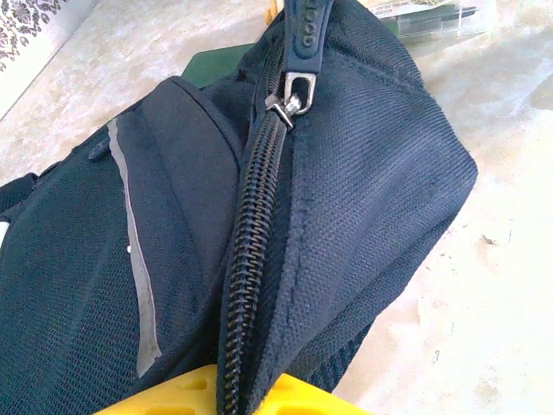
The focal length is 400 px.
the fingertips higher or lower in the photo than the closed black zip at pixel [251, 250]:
lower
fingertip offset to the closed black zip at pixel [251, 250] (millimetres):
right by 4, then up by 34, then forward by 5
